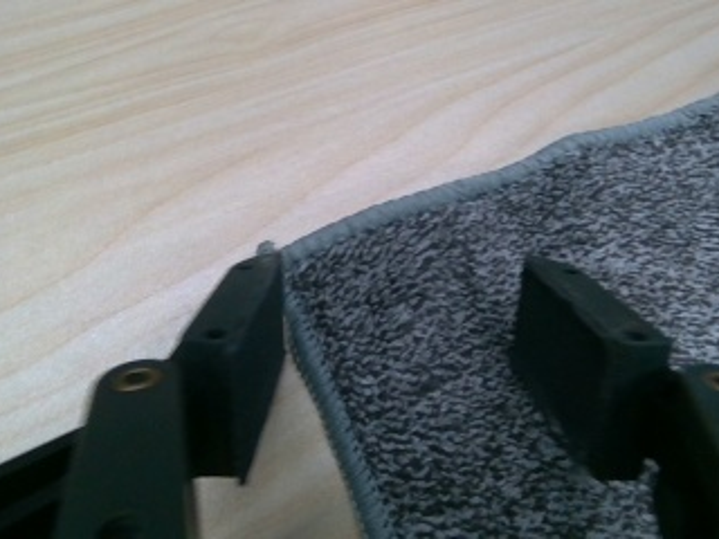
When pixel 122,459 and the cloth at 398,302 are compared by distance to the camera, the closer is pixel 122,459.
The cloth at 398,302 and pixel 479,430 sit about 2.8 cm from each other.
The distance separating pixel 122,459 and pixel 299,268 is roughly 5.3 cm.
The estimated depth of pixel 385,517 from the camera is 8.1 cm.
